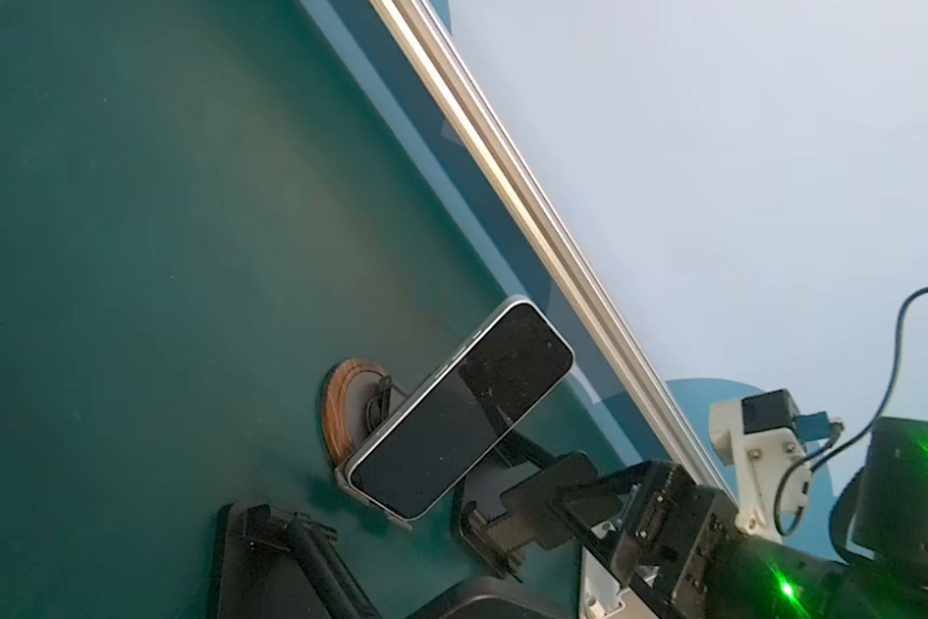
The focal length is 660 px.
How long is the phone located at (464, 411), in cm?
14.5cm.
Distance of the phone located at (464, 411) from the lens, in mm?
383mm.
